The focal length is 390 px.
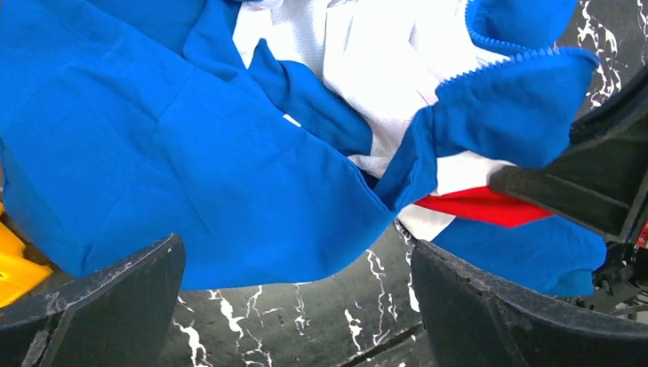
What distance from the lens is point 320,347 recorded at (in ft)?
1.082

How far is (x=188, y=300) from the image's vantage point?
29.1 centimetres

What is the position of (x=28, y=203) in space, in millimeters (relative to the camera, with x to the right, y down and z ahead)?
(-168, 11, 206)

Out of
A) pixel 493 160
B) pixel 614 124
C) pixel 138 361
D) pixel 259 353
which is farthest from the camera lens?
pixel 259 353

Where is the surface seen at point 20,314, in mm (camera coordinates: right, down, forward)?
(-59, 25, 69)

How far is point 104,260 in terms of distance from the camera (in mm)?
215

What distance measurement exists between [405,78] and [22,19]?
0.230m

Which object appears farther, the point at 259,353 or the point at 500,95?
the point at 259,353

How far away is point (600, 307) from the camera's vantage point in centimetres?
43.9

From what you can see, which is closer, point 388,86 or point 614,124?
point 614,124

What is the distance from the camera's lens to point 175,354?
11.35 inches

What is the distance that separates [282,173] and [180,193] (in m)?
0.062

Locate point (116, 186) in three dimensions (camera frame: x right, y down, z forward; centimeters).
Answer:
(-11.8, 0.1, 21.1)

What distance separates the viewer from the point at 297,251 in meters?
0.244

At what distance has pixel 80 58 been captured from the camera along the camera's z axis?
0.676ft

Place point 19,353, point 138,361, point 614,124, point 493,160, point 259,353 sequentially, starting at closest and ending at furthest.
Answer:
point 19,353 < point 138,361 < point 614,124 < point 493,160 < point 259,353

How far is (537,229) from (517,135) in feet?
0.520

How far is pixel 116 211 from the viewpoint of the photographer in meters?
0.212

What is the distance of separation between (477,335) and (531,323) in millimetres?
24

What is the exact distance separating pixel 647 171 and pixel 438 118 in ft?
0.336

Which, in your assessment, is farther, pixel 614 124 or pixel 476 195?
pixel 476 195

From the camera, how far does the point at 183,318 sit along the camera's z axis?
29.0 cm

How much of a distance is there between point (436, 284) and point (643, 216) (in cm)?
15.2
